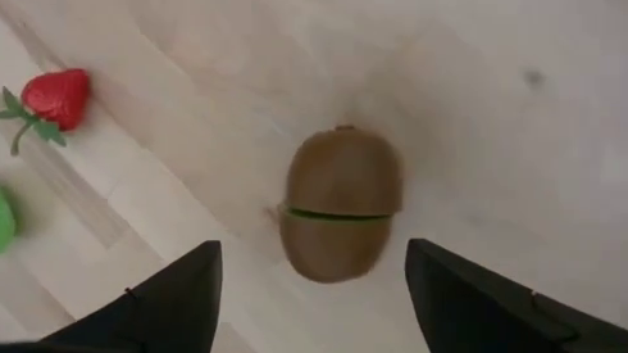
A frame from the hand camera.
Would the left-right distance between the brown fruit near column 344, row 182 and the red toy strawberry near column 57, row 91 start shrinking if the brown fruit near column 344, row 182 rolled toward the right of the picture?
no
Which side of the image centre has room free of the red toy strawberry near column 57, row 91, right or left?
right
